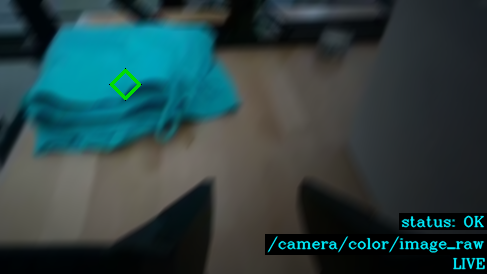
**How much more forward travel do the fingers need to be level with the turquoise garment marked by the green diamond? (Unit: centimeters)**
25.4

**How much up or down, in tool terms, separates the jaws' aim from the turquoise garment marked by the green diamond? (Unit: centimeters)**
1.2 up

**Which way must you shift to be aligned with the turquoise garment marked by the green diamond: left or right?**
left

